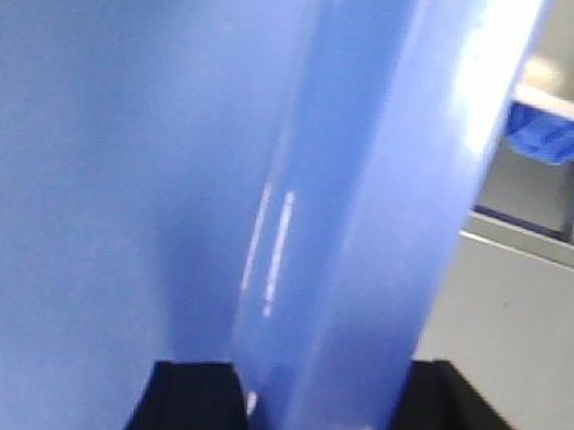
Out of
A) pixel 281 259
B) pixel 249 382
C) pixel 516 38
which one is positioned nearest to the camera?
pixel 516 38

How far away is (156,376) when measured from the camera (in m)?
0.105

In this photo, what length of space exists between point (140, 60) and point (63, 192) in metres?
0.034

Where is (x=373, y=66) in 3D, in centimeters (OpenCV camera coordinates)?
(1.2, -2.0, 10.1)

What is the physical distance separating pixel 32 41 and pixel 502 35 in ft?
0.384

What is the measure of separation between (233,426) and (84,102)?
9.8 cm

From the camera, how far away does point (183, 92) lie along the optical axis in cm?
16.7

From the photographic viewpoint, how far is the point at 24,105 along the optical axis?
16.7cm

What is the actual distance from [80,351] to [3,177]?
0.043 meters

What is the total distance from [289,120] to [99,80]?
45mm

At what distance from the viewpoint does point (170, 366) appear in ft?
0.354

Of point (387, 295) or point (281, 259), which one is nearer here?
point (387, 295)

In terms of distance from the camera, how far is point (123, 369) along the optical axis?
17.0 cm

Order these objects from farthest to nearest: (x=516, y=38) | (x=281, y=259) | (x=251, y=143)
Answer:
(x=251, y=143) → (x=281, y=259) → (x=516, y=38)

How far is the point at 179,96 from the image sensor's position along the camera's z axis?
167mm

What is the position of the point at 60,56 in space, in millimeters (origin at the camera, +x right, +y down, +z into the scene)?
(-51, -36, 167)

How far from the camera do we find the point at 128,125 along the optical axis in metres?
0.168

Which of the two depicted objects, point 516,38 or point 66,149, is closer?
point 516,38

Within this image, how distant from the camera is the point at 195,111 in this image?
0.548 feet

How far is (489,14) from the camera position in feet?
0.276

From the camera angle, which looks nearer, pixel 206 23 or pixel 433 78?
pixel 433 78

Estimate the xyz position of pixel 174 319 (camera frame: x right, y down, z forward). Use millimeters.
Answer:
(-26, 24, 170)

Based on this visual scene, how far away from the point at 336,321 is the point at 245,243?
73 mm
